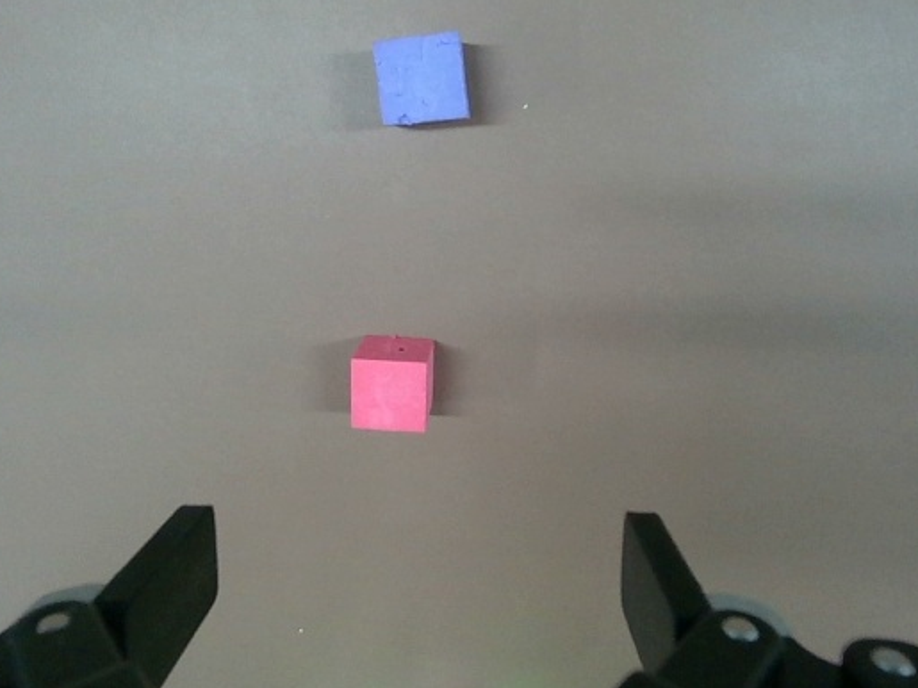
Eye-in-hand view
Query: With y measured downward from the top of the image, whose center has the lower y number, the purple-blue block at x=419, y=68 or the pinkish-red block at x=393, y=369?
Result: the purple-blue block
Query: Suppose a grasp at the current spot misses the pinkish-red block at x=393, y=369. Seen from the camera, which side of the pinkish-red block at x=393, y=369 did the empty grasp land on, left or right?
Result: right
